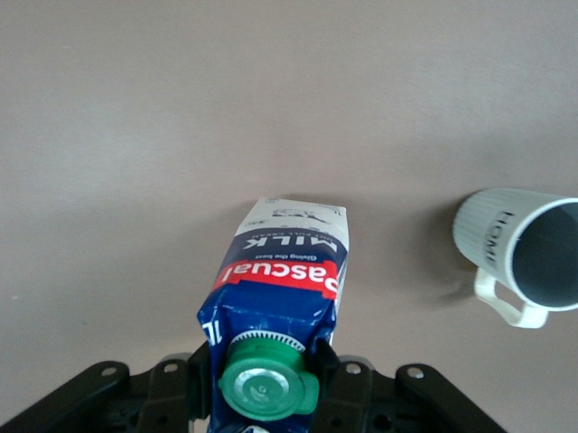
Give the 3D distance separating the point at (19, 311) and the point at (296, 317).

~37.8 centimetres

Judging from the image, how far is the point at (475, 90) from the point at (27, 182)?

~43.1 centimetres

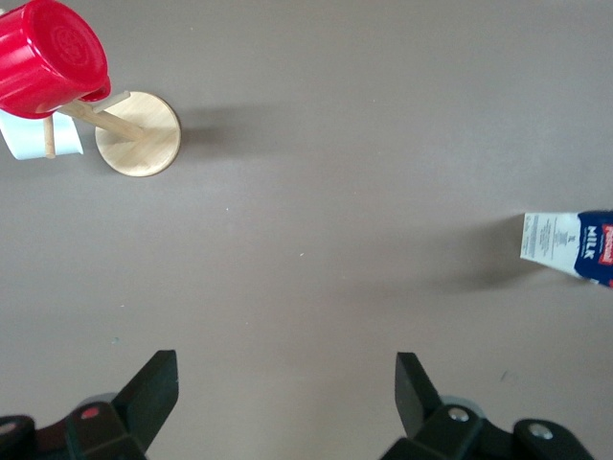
Give the 3D distance separating the point at (509, 237) and the point at (154, 361).

~57.8 centimetres

Judging from the image, how far is the point at (302, 121) from the point at (31, 251)?

~46.8 centimetres

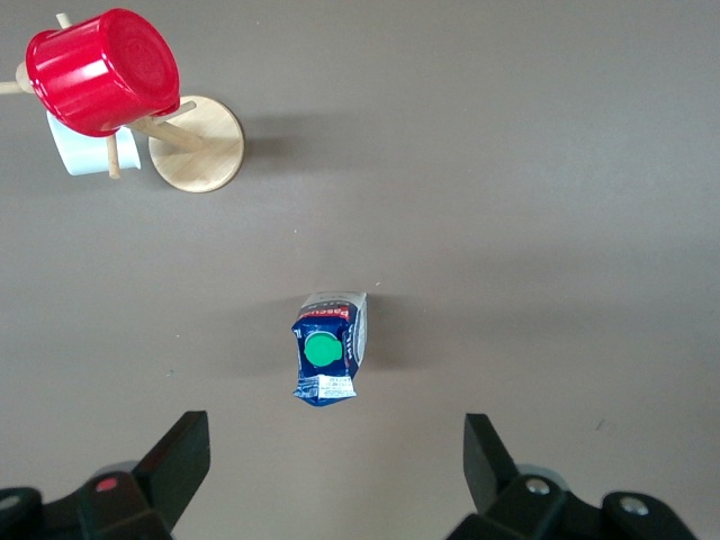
Give the 3D distance separating the point at (123, 74) and the point at (83, 259).

~41.2 centimetres

Judging from the image, how far is the point at (477, 242) from the point at (21, 190)?

~63.1 centimetres

